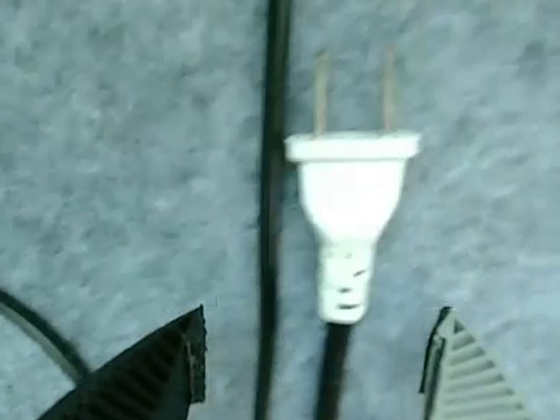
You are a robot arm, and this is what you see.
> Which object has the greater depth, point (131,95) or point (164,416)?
Looks like point (131,95).
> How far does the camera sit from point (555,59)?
About 11.7 centimetres from the camera.
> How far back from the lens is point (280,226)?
Estimated at 12.3 centimetres.
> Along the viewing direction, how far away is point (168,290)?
About 13.0 centimetres from the camera.
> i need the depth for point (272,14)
Estimated at 11.4 centimetres.
